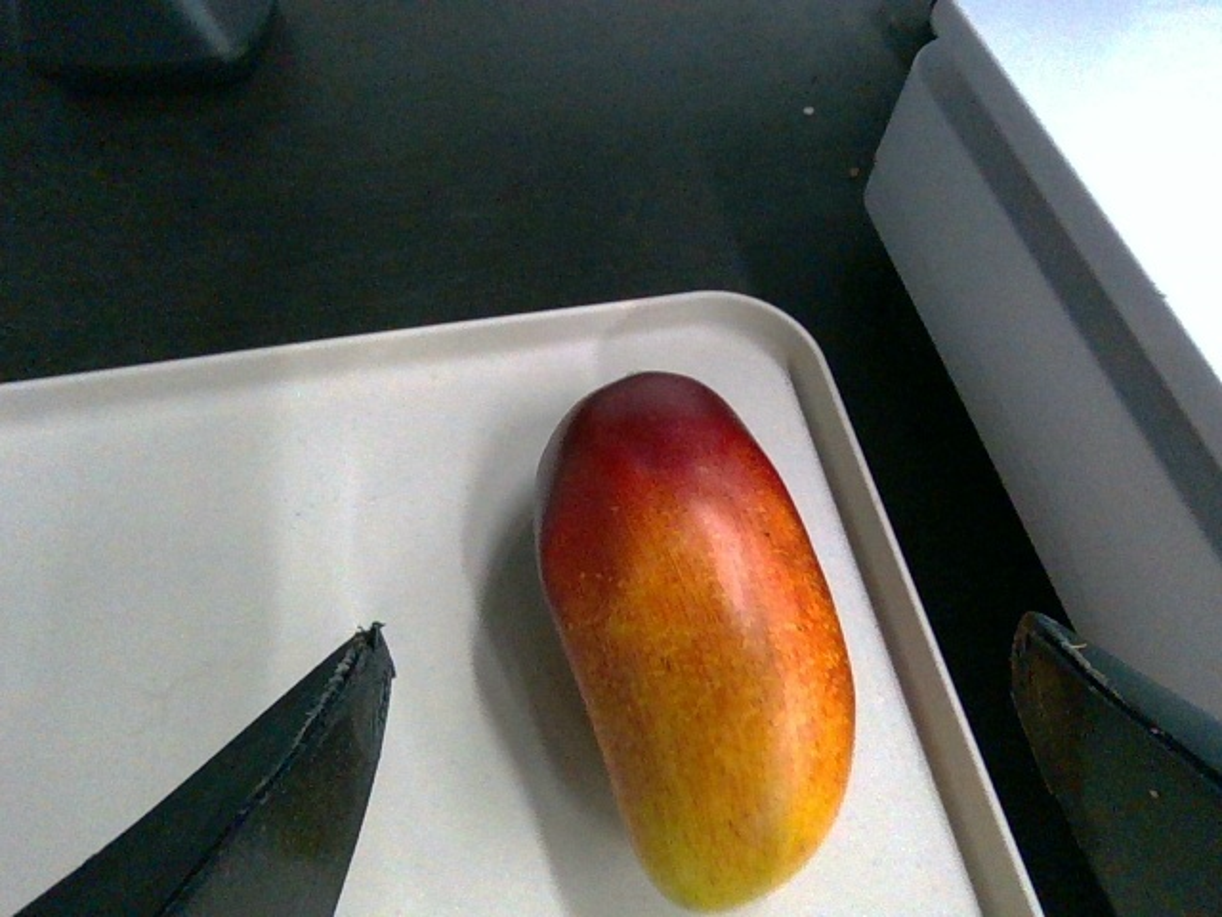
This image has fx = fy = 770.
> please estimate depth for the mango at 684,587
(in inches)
5.7 in
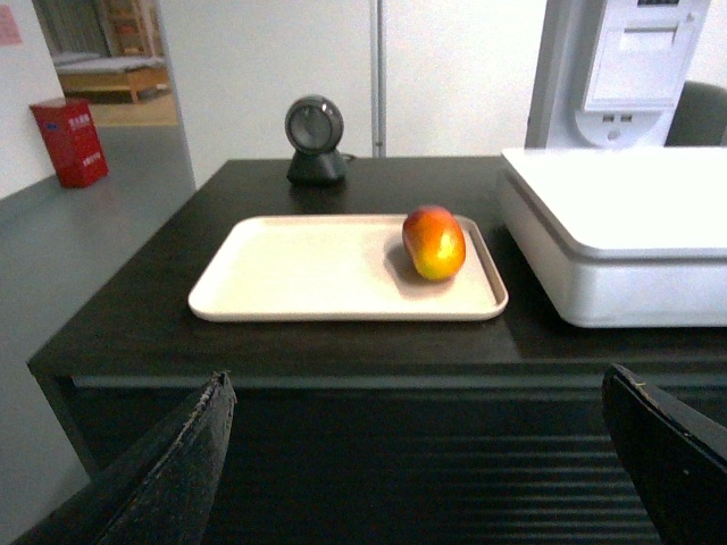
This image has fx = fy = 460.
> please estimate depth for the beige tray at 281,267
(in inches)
19.9 in
